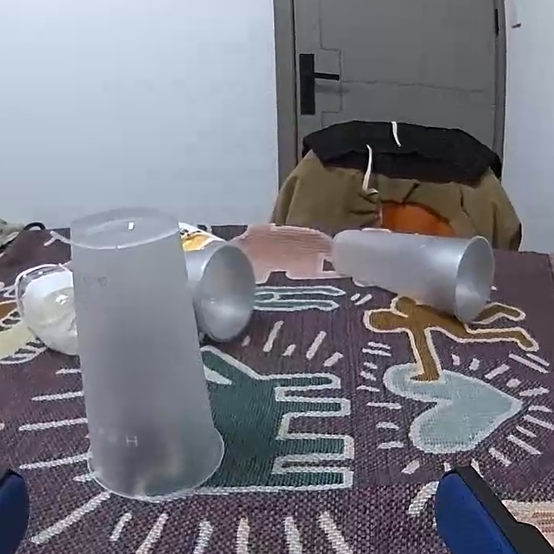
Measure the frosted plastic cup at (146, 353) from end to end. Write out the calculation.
True size: about 16.3 cm
Edge pixels: (132, 209), (160, 496)
Size in the image = sqrt((160 - 132)^2 + (496 - 209)^2) = 288 px
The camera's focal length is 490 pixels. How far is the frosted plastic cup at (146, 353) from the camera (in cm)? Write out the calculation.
Distance from the camera = focal length * true size / size in the image = 490 * 16.3 / 288 = 27.7 cm
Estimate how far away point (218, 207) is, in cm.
190.9
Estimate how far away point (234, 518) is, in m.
0.255
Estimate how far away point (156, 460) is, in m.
0.264
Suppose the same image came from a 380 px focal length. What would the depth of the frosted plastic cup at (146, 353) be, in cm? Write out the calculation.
Distance from the camera = focal length * true size / size in the image = 380 * 16.3 / 288 = 21.5 cm
